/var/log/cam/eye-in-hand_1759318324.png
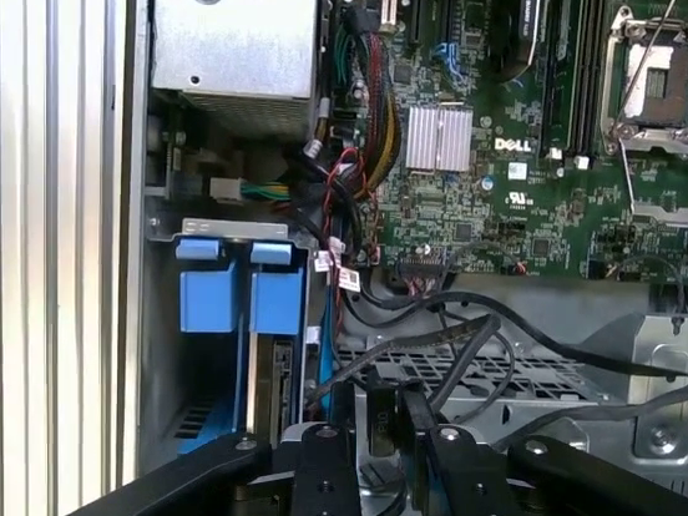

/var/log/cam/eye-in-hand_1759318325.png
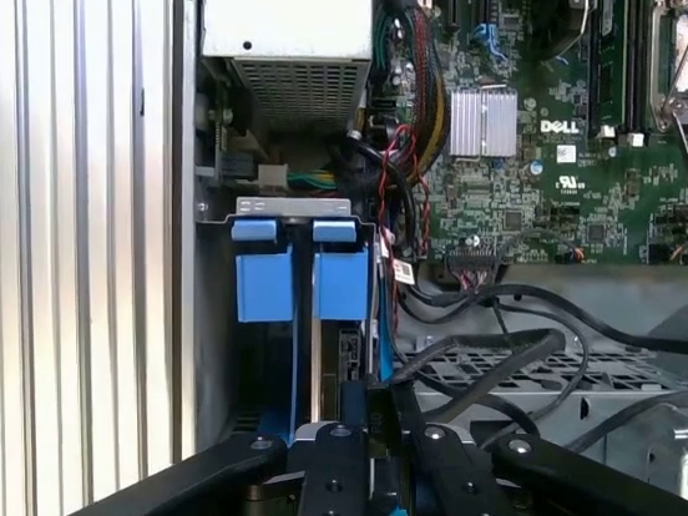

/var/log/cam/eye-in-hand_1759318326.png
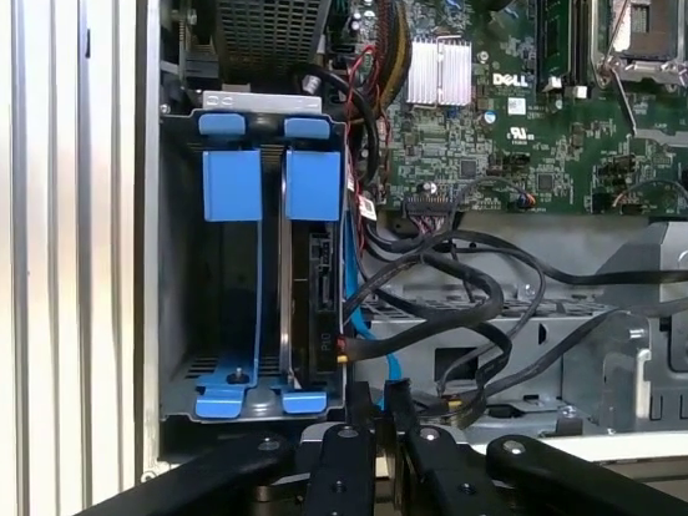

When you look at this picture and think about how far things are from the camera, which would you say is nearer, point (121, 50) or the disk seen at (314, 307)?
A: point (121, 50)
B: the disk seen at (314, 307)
B
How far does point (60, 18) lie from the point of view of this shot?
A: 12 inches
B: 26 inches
A
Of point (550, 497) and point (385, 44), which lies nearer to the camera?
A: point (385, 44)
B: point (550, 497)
B
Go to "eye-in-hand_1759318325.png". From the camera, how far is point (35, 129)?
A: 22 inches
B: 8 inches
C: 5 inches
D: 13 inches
D
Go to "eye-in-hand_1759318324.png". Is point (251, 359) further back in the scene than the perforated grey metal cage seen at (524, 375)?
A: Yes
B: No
B
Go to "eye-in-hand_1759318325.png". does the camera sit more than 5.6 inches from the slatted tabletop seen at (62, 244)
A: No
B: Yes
B
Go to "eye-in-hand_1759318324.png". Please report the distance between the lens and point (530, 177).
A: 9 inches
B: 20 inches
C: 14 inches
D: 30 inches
C
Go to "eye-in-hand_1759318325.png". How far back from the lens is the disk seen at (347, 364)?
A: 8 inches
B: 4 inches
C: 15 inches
A
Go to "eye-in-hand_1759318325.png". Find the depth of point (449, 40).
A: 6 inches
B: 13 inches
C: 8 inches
B
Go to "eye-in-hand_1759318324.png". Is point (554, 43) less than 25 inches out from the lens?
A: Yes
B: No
A
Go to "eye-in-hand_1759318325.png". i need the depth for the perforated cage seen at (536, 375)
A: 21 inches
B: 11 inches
B
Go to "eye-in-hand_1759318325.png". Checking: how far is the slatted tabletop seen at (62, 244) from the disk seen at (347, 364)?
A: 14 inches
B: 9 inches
B
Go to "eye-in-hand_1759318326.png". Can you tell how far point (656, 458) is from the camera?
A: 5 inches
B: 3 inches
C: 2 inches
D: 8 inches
D
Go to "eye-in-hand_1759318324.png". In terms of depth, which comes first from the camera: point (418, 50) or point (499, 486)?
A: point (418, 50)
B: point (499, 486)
B
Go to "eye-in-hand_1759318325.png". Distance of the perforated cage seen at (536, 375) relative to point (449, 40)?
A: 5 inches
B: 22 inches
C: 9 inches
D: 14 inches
C
